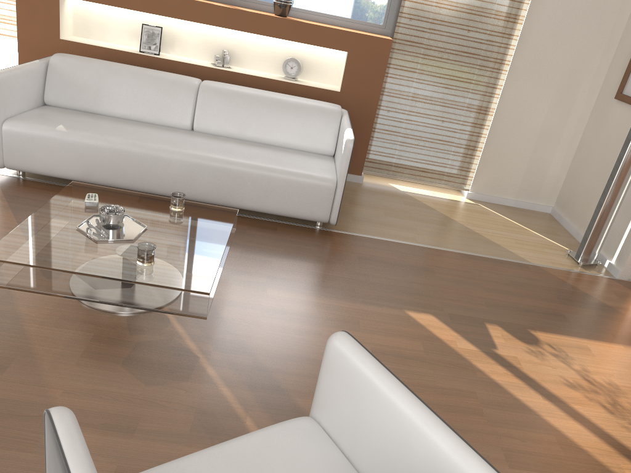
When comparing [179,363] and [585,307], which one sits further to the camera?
[585,307]

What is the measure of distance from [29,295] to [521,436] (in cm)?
221

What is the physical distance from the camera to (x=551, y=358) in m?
2.79

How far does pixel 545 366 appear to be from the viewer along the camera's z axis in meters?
2.70

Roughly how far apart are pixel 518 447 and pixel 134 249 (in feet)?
5.88

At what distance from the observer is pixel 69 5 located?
436cm

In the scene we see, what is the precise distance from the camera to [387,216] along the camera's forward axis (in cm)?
416

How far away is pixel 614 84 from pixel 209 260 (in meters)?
3.68

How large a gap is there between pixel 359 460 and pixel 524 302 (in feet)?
7.23

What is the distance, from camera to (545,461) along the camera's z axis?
211 centimetres

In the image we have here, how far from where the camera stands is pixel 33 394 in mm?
1945

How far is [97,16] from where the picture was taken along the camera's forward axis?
14.6ft

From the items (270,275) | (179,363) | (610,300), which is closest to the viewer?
(179,363)

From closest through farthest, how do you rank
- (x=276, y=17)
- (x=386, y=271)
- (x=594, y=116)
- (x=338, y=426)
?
(x=338, y=426)
(x=386, y=271)
(x=276, y=17)
(x=594, y=116)

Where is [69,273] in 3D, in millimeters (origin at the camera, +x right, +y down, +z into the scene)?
(-969, 145, 2157)

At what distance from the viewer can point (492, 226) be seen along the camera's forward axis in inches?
173

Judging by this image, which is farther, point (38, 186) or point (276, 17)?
point (276, 17)

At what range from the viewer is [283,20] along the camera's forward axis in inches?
166

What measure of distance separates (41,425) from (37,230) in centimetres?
92

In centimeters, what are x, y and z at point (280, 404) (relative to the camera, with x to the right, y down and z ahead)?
(-14, 66, 213)

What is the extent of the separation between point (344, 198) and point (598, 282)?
6.30ft

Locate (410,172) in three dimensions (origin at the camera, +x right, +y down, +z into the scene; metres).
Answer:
(0.84, -0.57, 4.83)

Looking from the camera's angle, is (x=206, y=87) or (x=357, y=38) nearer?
(x=206, y=87)
